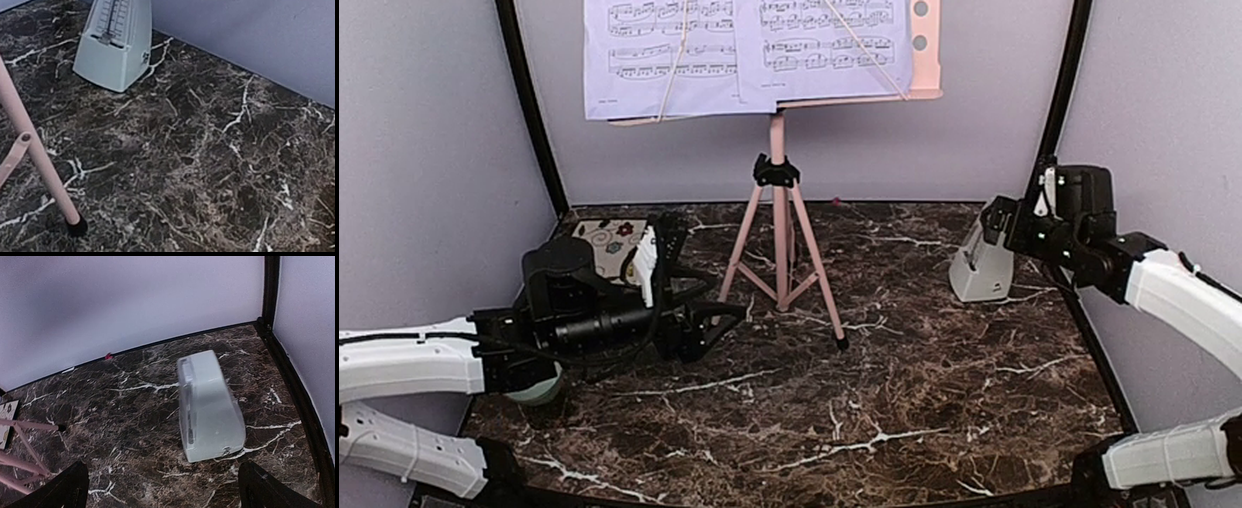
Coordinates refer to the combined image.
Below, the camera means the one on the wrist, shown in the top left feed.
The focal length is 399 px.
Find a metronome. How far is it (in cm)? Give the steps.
Pixel: (119, 22)
Endpoints: (90, 9), (152, 27)
Size in pixels = √((152 − 90)² + (27 − 9)²) = 65 px
Real size ≈ 9.8 cm
Distance from the camera = focal length × real size ÷ size in pixels = 399 × 9.8 ÷ 65 = 60.2 cm
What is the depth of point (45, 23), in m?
0.740
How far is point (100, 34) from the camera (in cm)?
58.2
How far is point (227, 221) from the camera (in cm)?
42.4
